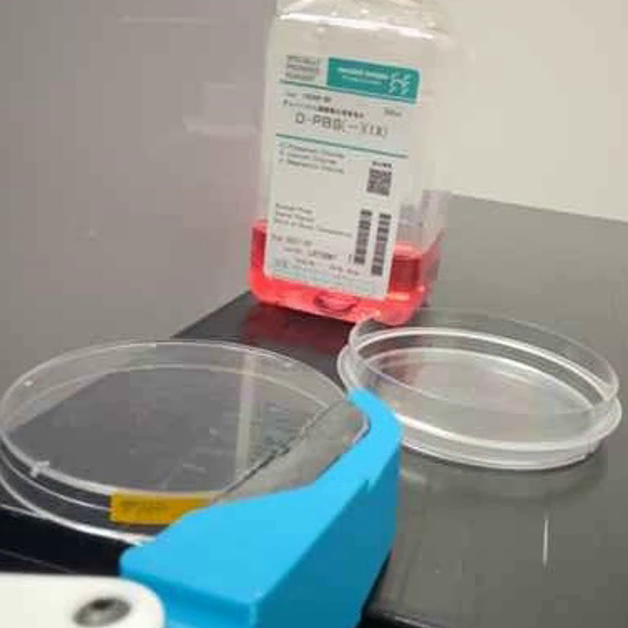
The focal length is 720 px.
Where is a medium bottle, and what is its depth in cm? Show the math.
Position in the image: (348, 226)
Edges: (263, 124), (435, 137)
Apparent size = sqrt((435 - 263)^2 + (137 - 124)^2) = 172 px
Real size ≈ 6.9 cm
Depth = focal length * real size / apparent size = 720 * 6.9 / 172 = 28.9 cm
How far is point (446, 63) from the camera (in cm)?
27.2
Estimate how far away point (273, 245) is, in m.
0.303
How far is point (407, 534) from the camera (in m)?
0.174
